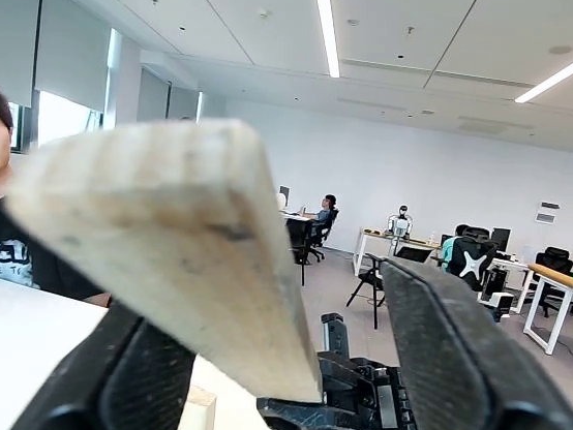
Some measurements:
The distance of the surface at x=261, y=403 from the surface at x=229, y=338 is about 6.8 cm.
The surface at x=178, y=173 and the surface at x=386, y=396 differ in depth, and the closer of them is the surface at x=178, y=173.
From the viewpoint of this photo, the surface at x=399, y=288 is 7.9 cm away.
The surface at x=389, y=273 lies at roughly 8.5 cm from the camera.
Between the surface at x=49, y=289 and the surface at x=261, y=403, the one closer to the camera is the surface at x=261, y=403.
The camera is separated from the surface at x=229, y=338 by 7.0 cm.
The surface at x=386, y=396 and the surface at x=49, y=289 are 100.6 cm apart.
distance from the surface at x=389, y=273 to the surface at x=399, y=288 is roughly 0.7 cm
